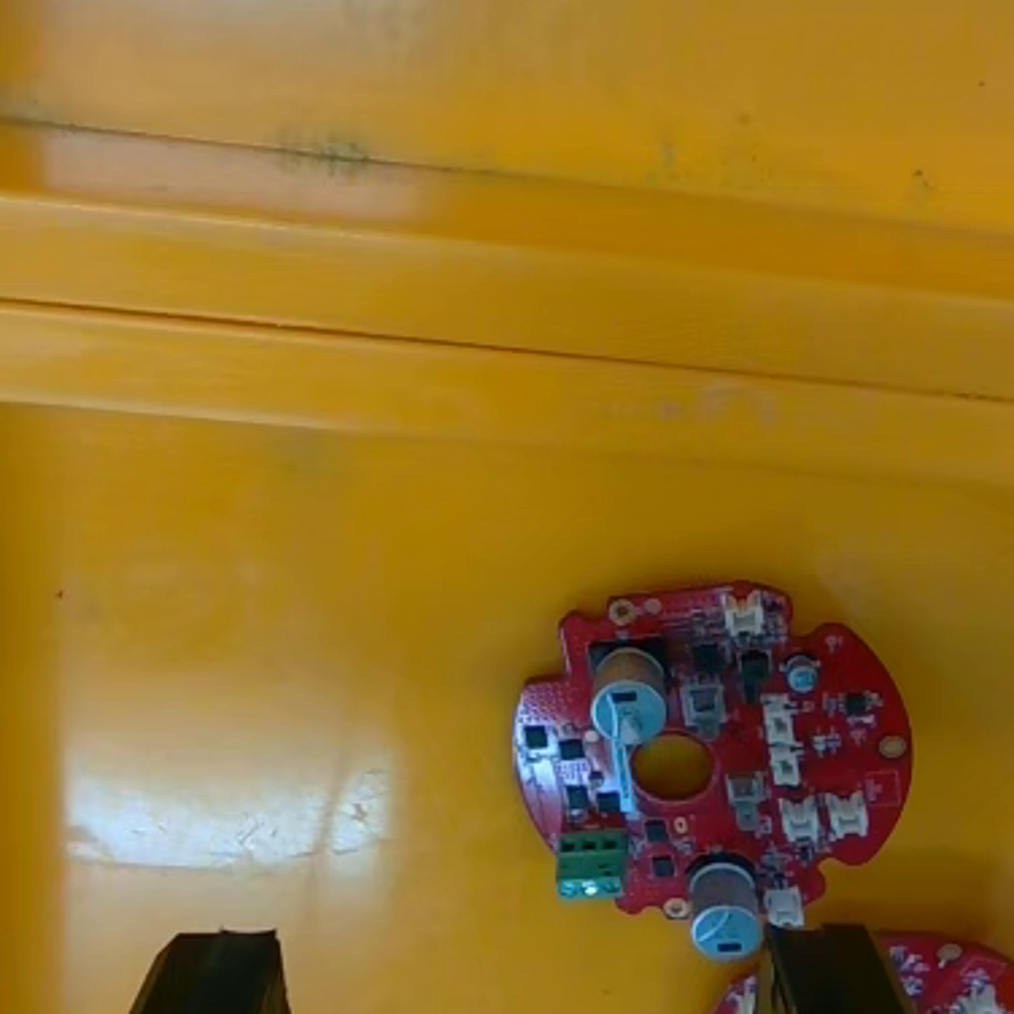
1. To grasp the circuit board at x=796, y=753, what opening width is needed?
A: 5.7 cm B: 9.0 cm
B
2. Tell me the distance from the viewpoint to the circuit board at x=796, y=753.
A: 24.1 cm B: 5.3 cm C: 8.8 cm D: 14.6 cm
A
